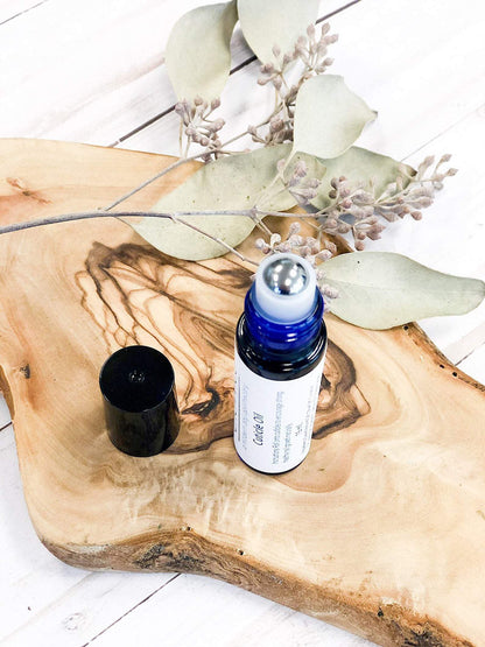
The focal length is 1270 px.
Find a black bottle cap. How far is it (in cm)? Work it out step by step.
Location: (140, 400)
Endpoints: (132, 346), (147, 455)
Size in the image = √((147 − 132)² + (455 − 346)²) = 110 px
Physical size ≈ 2.8 cm
Depth = focal length × physical size ÷ size in the image = 1270 × 2.8 ÷ 110 = 32.3 cm
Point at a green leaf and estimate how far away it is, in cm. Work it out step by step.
Location: (217, 196)
Endpoints: (153, 245), (288, 149)
Size in the image = √((288 − 153)² + (245 − 149)²) = 166 px
Physical size ≈ 4.7 cm
Depth = focal length × physical size ÷ size in the image = 1270 × 4.7 ÷ 166 = 36.0 cm
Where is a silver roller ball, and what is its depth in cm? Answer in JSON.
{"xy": [286, 276], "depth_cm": 27.9}
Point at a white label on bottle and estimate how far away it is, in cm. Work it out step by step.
Location: (274, 417)
Endpoints: (266, 471), (279, 380)
Size in the image = √((279 − 266)² + (471 − 380)²) = 92 px
Physical size ≈ 2.3 cm
Depth = focal length × physical size ÷ size in the image = 1270 × 2.3 ÷ 92 = 31.8 cm
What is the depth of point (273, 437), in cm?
32.2
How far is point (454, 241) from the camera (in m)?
0.389
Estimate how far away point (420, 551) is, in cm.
32.9
